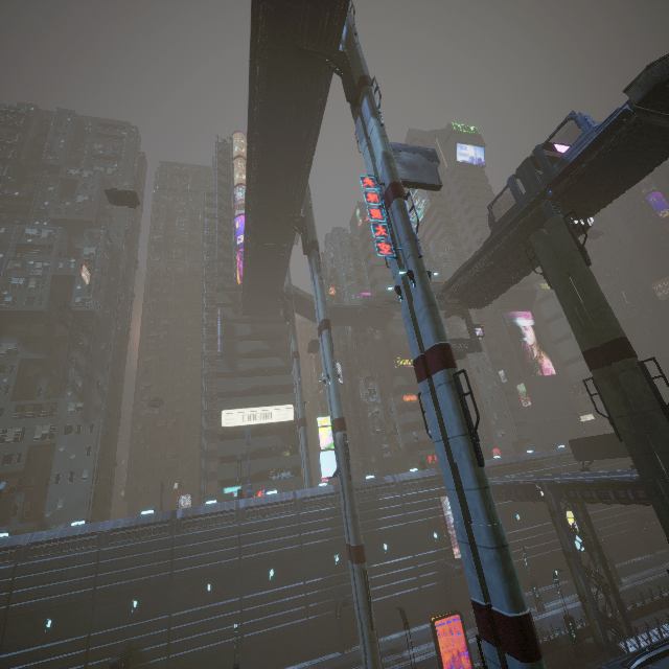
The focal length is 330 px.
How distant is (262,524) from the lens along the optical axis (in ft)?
111

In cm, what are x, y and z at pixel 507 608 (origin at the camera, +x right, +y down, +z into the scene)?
(534, 847, 1033)

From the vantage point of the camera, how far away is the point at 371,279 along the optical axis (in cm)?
6481

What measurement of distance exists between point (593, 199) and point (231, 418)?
45.8 metres

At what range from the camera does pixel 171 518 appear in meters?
32.5

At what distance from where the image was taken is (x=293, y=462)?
4784cm

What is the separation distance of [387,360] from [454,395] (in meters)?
47.4

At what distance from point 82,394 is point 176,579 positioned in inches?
1186

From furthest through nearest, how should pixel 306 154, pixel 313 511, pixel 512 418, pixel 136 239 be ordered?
pixel 136 239 → pixel 512 418 → pixel 313 511 → pixel 306 154

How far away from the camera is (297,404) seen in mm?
43781

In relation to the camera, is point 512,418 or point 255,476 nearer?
point 255,476

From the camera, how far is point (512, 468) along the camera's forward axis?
44.0m

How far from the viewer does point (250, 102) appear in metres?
25.7

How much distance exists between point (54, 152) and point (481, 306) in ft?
251

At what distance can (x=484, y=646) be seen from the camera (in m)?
11.3

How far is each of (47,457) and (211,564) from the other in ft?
107

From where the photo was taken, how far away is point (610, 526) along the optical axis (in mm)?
43781

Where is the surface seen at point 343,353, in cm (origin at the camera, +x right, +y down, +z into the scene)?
(156, 340, 5884)

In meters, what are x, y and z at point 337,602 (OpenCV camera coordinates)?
(0.25, 25.22, 31.47)

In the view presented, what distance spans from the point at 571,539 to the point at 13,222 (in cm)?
8430

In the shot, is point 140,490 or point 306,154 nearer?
point 306,154

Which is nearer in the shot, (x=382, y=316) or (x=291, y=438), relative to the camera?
(x=291, y=438)

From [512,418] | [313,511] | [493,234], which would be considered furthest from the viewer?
[512,418]
